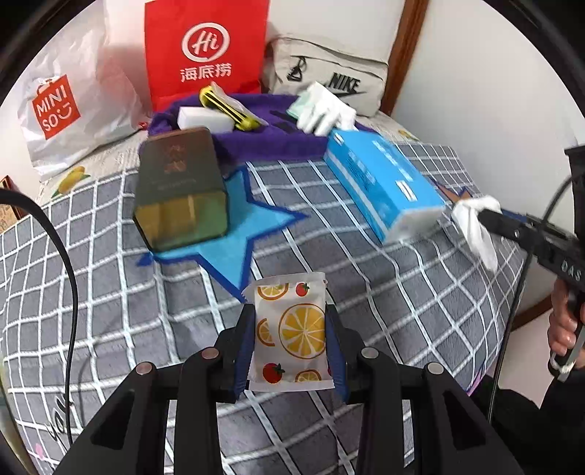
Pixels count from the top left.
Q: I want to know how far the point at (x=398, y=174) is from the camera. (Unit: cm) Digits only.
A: 21.8
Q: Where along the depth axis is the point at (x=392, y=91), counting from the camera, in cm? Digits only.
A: 58.4
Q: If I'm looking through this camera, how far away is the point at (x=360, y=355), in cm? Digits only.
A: 7.6
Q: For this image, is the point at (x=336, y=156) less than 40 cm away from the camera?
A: Yes
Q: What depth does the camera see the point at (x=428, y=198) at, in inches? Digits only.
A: 8.2
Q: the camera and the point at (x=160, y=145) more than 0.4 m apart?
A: No
